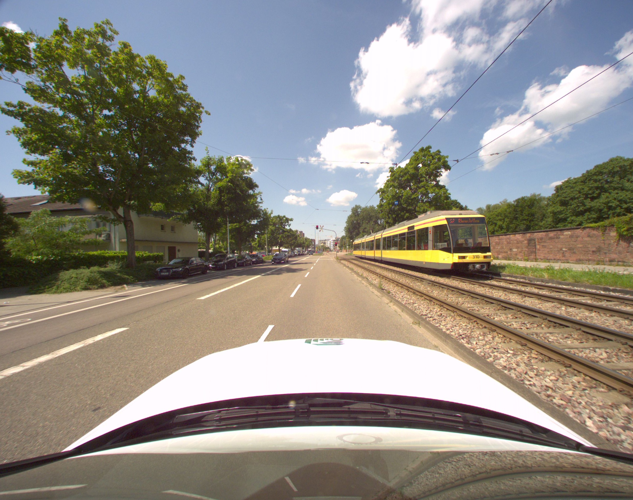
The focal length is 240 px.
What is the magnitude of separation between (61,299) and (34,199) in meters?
36.3

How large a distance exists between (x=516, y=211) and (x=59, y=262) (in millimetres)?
99409

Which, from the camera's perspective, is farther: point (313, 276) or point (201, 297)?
point (313, 276)

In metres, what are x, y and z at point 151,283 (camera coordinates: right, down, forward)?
(-9.99, 2.04, 13.92)

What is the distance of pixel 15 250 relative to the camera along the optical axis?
1426cm

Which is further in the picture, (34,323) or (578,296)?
(578,296)

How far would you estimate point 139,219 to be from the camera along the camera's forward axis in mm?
26390

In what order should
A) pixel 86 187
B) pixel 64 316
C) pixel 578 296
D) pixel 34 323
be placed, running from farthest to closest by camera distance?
pixel 86 187, pixel 578 296, pixel 64 316, pixel 34 323

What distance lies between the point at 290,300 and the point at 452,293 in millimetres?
5557

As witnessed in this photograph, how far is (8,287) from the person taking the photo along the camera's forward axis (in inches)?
480

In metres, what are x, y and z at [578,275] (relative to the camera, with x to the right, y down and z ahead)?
(9.31, 0.97, 8.56)

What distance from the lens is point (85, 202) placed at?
13874 mm

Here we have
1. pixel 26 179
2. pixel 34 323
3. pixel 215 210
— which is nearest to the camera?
pixel 34 323

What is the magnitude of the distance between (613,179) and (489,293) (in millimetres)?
62022

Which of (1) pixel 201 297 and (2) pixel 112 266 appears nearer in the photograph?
(1) pixel 201 297

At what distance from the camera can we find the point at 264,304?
6.68 m

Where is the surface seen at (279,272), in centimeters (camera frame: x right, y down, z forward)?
(-310, 173, 1751)

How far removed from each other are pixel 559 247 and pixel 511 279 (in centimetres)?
838

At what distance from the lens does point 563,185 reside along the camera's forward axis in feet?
168

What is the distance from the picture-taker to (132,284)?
1416 centimetres

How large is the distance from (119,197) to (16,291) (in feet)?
25.1

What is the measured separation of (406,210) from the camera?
37.3 metres

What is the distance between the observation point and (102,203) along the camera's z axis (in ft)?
46.4
